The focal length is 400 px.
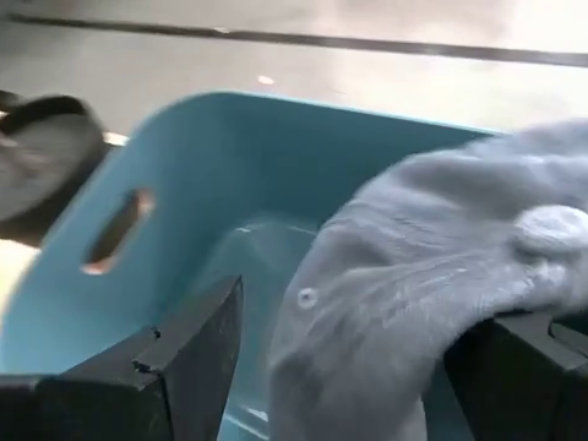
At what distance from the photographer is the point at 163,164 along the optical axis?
0.253 m

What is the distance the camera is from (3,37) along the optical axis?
2650 mm

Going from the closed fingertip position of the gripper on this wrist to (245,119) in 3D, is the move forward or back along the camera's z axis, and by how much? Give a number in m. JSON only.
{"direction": "forward", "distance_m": 0.140}

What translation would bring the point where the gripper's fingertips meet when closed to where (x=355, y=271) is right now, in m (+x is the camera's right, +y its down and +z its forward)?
(0.001, -0.007, -0.015)

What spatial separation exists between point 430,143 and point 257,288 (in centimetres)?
14.0

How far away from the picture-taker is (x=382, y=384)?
79mm

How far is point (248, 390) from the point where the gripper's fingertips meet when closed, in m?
0.151

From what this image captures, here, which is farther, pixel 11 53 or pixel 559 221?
pixel 11 53

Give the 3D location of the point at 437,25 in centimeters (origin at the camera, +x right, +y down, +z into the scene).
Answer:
(64.4, -87.4, 175.5)

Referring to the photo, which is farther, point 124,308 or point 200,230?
point 200,230

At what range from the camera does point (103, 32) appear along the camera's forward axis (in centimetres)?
238.1

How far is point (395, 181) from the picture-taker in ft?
0.342

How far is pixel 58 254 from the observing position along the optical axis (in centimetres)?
21.2

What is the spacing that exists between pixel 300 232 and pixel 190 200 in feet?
0.282

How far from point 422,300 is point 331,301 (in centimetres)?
2.1

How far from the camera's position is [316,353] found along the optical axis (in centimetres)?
9.0

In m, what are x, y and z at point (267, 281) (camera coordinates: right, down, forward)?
(-0.017, 0.040, 0.265)

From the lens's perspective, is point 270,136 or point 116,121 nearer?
point 270,136

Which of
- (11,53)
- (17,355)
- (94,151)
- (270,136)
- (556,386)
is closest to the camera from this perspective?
(556,386)

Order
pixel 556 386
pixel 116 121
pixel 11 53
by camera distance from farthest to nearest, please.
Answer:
pixel 11 53 > pixel 116 121 > pixel 556 386

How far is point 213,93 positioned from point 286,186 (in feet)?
0.275

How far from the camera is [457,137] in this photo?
0.191 meters

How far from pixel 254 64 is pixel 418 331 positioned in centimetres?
199.3

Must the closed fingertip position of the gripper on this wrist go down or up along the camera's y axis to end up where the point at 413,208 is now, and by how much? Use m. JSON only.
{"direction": "up", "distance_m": 0.022}

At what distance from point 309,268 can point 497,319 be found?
4.4cm

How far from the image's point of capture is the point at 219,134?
25.9 centimetres

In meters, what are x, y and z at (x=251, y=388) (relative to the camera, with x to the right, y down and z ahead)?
(-0.024, 0.097, 0.229)
